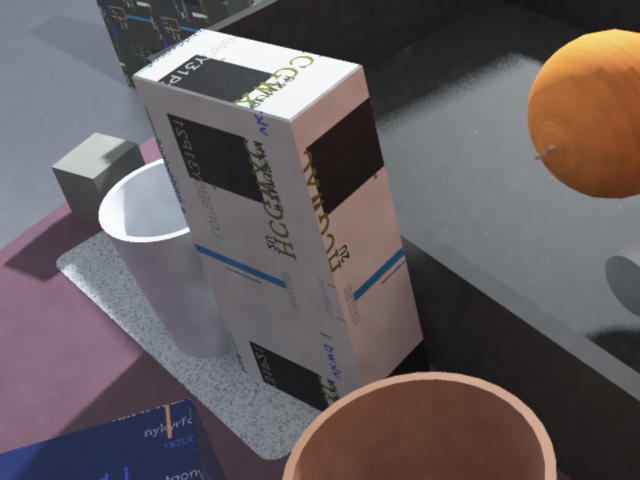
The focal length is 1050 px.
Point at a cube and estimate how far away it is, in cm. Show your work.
Location: (95, 172)
Endpoints: (69, 204), (118, 139)
Apparent size = sqrt((118 - 69)^2 + (204 - 139)^2) = 81 px
True size ≈ 5.0 cm
Distance from the camera = focal length * true size / apparent size = 1050 * 5.0 / 81 = 64.8 cm
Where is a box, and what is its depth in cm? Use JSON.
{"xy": [287, 211], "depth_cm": 38.4}
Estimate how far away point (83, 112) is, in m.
2.10
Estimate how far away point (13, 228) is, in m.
1.82
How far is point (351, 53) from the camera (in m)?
0.68
